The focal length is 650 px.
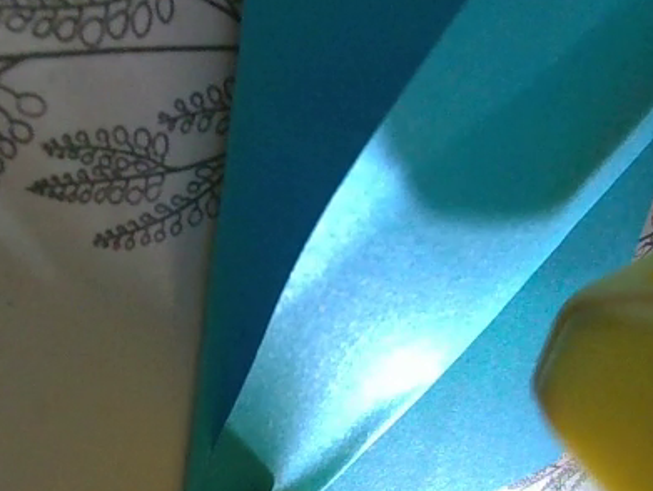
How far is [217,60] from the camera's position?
0.204 ft

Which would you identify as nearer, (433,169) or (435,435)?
(433,169)

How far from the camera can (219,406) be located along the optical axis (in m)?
0.076

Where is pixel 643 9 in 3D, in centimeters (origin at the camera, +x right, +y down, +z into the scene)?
(4.5, -3.4, 10.0)

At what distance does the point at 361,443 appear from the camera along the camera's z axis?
0.321ft

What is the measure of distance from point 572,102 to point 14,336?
0.259 ft

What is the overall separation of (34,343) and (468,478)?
9.4 centimetres

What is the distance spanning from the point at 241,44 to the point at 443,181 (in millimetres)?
34

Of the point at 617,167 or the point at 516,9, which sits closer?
the point at 516,9

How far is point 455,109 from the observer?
82 mm

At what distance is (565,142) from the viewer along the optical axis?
0.323 feet

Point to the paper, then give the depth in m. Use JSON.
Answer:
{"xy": [458, 59], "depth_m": 0.080}

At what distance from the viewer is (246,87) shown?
0.210 feet

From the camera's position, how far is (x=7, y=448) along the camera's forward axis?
6.1 cm

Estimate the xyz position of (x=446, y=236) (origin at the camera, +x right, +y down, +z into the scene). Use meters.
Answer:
(0.016, -0.001, 0.089)

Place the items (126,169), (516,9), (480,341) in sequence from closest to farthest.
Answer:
(126,169)
(516,9)
(480,341)

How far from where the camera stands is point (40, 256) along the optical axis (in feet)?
0.186

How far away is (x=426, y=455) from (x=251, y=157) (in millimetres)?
69
